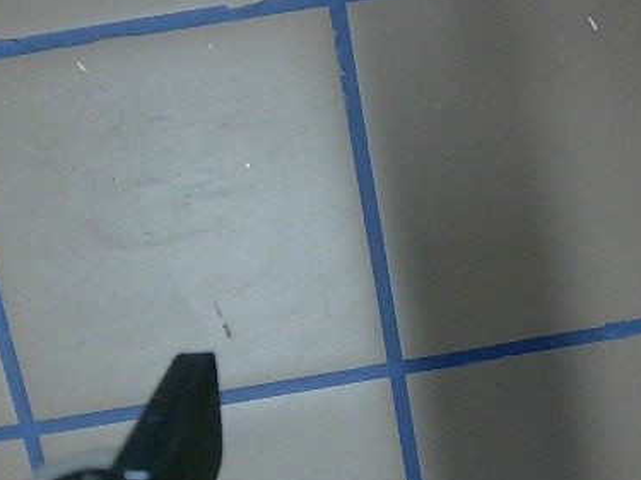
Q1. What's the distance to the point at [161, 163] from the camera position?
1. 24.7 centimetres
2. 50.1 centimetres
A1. 2. 50.1 centimetres

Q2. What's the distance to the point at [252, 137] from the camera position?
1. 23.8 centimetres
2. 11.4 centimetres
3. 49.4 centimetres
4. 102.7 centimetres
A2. 3. 49.4 centimetres

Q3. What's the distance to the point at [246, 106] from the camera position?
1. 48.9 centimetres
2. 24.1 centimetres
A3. 1. 48.9 centimetres

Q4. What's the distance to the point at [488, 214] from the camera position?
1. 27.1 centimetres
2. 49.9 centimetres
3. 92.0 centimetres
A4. 2. 49.9 centimetres

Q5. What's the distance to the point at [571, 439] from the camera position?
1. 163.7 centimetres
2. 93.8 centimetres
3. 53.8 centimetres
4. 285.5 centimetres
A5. 3. 53.8 centimetres

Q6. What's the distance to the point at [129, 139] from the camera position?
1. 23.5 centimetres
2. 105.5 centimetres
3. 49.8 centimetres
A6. 3. 49.8 centimetres

